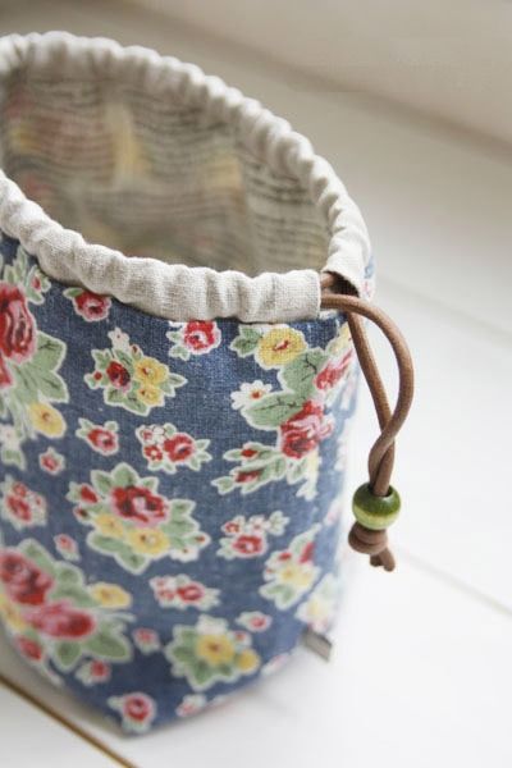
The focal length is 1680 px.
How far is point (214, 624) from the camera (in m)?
0.48
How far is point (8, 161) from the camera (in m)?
0.52
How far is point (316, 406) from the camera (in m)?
0.44
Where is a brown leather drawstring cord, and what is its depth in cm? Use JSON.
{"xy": [382, 452], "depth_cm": 42.3}
